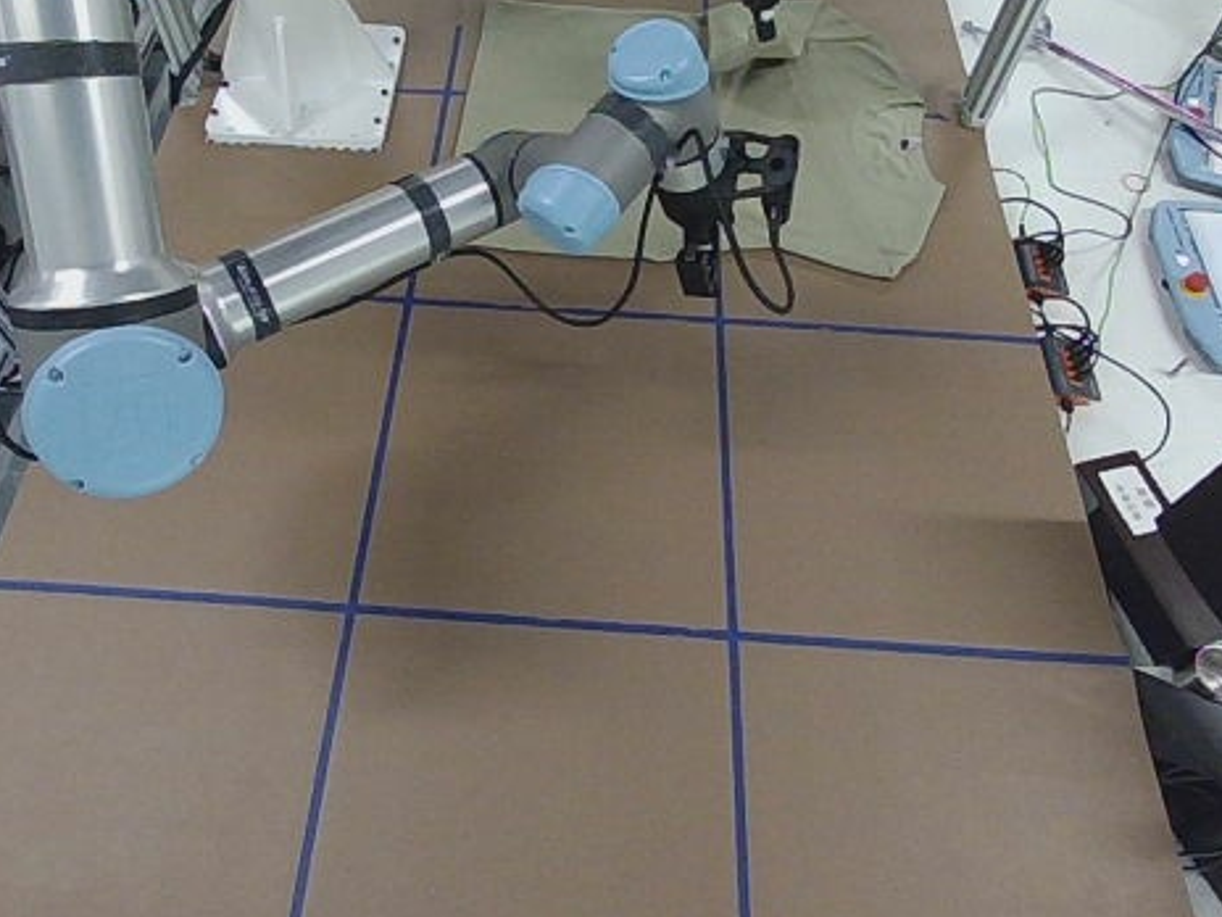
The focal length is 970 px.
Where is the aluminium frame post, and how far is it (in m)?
(975, 93), 1.383 m
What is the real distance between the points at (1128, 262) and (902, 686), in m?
0.817
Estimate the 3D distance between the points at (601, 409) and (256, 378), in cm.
42.2
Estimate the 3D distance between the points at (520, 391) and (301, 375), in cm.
26.8
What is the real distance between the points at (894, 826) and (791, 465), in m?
0.377
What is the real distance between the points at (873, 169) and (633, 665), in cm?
79.0
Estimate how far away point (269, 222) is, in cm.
133.4
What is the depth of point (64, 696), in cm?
97.4
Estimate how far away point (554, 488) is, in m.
1.103
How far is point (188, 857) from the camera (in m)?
0.890
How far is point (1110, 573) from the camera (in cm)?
108.3
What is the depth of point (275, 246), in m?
0.801
